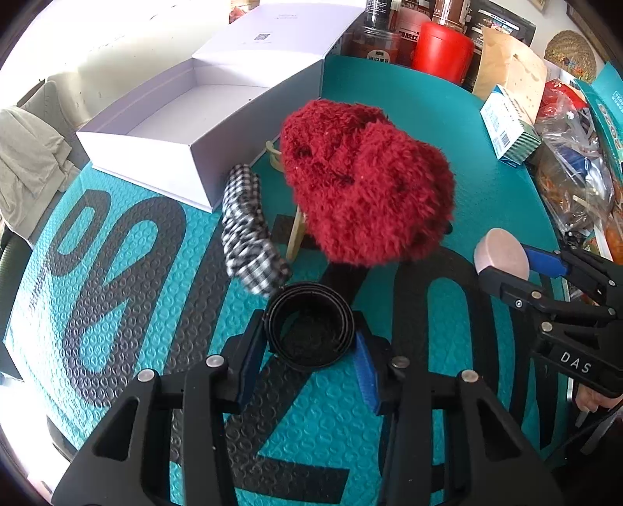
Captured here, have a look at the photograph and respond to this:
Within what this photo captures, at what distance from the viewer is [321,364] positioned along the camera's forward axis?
100 mm

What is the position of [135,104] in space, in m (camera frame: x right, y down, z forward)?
(-0.251, -0.213, 0.231)

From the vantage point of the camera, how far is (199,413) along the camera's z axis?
2.01 inches

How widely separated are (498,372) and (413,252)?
128 mm

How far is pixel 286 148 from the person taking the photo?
0.452 ft

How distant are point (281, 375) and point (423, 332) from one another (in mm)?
93

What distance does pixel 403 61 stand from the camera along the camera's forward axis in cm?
33.5

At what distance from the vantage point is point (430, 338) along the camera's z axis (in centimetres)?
13.6

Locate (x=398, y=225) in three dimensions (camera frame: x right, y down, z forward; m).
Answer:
(0.036, -0.011, 0.092)

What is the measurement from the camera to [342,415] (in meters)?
0.111

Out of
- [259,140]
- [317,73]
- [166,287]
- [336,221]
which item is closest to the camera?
[336,221]

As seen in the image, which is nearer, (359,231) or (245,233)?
(359,231)

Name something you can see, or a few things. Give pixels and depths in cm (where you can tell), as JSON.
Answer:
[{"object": "open white box", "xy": [187, 129], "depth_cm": 23.5}, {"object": "black-and-white checked fabric band", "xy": [249, 234]}, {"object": "coiled black belt", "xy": [312, 300], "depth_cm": 12.5}, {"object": "teal mat", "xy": [409, 117], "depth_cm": 25.6}]

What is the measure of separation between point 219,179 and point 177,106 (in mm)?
226

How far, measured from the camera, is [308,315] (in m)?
0.143

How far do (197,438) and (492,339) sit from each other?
0.189 m

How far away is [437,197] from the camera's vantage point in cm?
9.0

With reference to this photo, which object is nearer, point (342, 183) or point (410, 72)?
point (342, 183)
